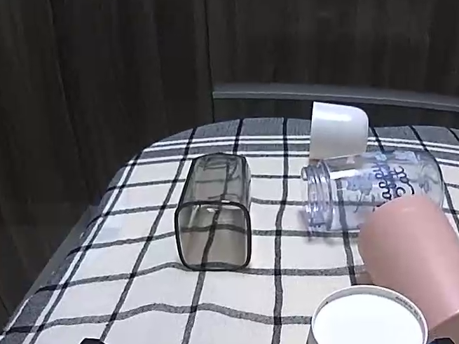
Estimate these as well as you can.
### Does the pink cup seen at <427, 269> fail to be nearer the camera than the white cup seen at <337, 131>?
A: yes
B: no
B

### If a curtain were drawn across the photo starting from the right edge, would the white cup seen at <337, 131> be hidden before the centre is?
A: yes
B: no
A

### Would the white cup seen at <337, 131> get closer to the centre if the camera's view shifted left?
A: no
B: yes
A

### If someone viewed this photo upside down, would the white cup seen at <337, 131> look higher than the pink cup seen at <427, 269> to them?
A: no
B: yes
A

### In a horizontally flipped copy of this photo, which side of the smoky square cup seen at <214, 212> would the pink cup seen at <427, 269> be on: right or left?
A: right
B: left
B

### Which side of the smoky square cup seen at <214, 212>, right or left in the camera view, faces away from the pink cup seen at <427, 269>?
A: right
B: left
B

